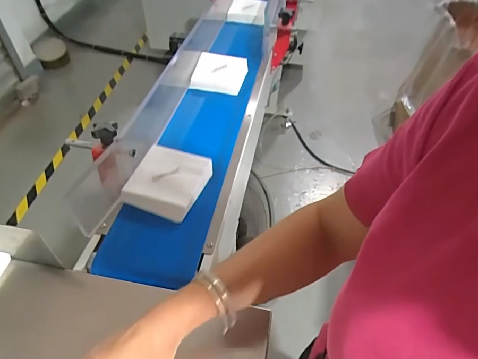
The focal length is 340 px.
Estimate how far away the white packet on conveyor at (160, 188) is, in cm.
59.9
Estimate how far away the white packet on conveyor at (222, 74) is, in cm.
86.1
